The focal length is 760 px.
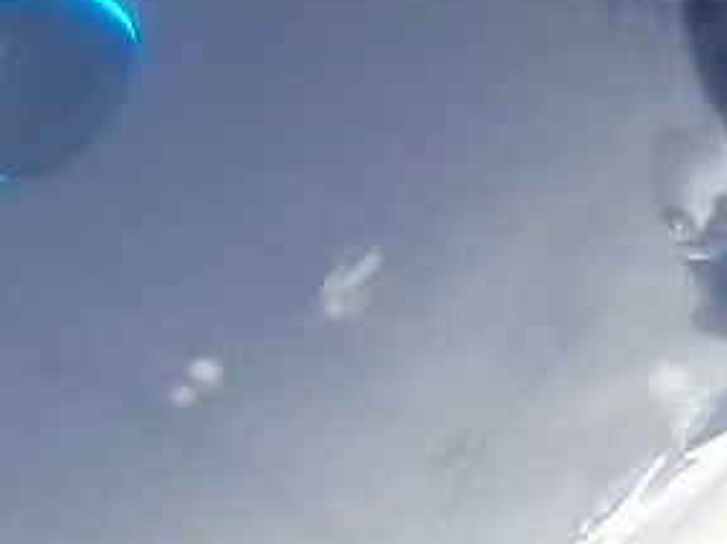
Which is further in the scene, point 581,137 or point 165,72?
point 581,137

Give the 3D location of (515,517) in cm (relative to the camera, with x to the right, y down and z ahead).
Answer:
(3.3, 5.3, 16.5)

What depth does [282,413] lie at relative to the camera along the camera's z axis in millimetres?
110

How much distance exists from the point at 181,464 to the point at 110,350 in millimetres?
20

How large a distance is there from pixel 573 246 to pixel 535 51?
3.6 cm

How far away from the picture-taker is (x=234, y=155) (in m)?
0.089

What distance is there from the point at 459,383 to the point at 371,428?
16mm

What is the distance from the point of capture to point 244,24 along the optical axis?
8.1 centimetres

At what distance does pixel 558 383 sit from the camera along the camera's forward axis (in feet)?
0.474

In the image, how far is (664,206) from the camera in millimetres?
120

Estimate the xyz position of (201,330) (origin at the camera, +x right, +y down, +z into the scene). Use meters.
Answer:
(-0.020, 0.007, 0.099)

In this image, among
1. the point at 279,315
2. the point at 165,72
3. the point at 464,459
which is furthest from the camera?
the point at 464,459

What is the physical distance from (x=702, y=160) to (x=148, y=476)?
91mm

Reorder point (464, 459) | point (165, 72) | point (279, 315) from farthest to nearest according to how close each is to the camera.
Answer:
point (464, 459)
point (279, 315)
point (165, 72)

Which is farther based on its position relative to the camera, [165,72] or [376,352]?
[376,352]

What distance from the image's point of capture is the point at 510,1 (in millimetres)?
89

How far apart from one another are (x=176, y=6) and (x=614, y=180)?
6.8 centimetres

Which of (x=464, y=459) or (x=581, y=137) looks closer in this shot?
(x=581, y=137)

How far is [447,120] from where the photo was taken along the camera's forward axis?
0.318ft

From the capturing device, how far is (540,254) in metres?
0.116

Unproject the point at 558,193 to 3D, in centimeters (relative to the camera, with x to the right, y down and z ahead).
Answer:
(2.9, -1.2, 11.1)

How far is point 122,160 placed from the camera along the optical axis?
0.278 ft

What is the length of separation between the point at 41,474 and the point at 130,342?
1.8cm
